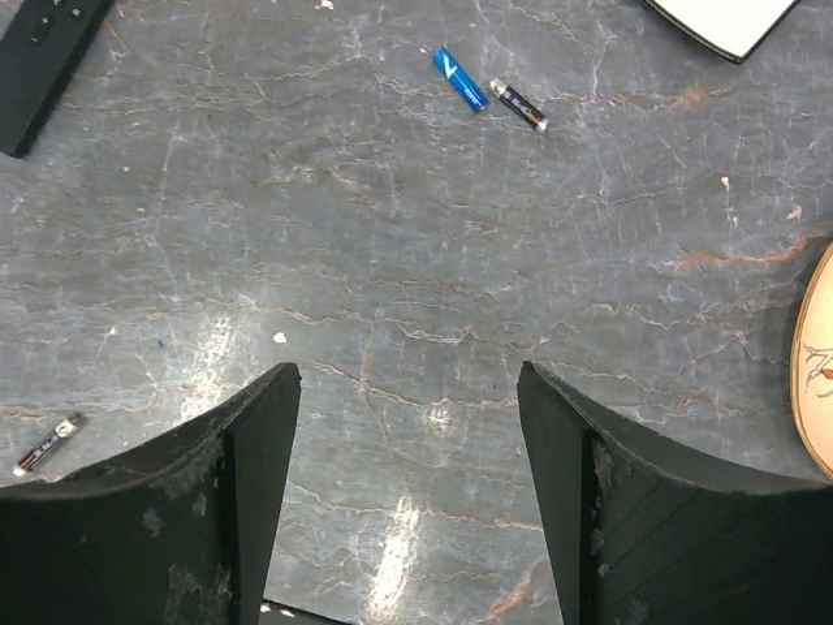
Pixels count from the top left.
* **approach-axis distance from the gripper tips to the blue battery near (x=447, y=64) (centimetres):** 22.1
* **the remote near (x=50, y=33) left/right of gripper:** left
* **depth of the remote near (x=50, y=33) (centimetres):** 28.9
